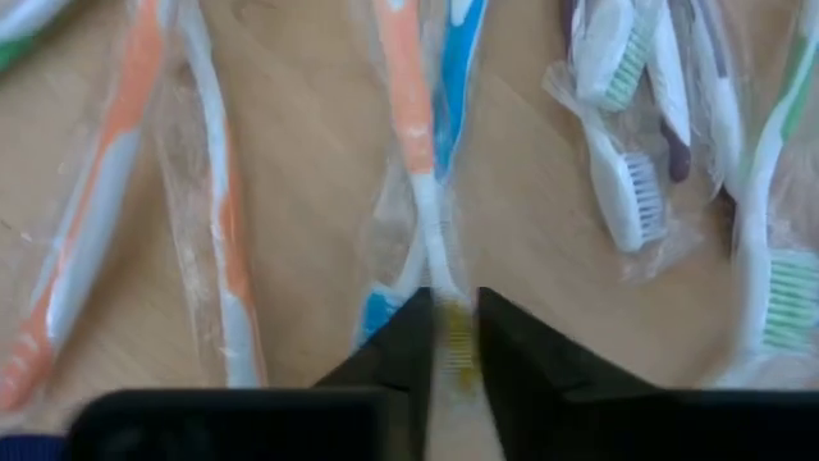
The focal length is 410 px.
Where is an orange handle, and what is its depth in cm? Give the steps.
Pixel: (411, 77)
Endpoints: (390, 88), (426, 83)
Apparent size = √((426 - 390)² + (88 - 83)²) = 36 px
True size ≈ 1.1 cm
Distance from the camera = focal length · true size / apparent size = 410 · 1.1 / 36 = 12.5 cm
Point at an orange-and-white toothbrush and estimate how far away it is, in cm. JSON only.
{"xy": [72, 263], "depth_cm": 10.7}
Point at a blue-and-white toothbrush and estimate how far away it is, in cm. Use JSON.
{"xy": [388, 296], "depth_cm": 11.8}
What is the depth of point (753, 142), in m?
0.13
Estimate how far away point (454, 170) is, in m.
0.13
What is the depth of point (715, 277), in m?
0.13
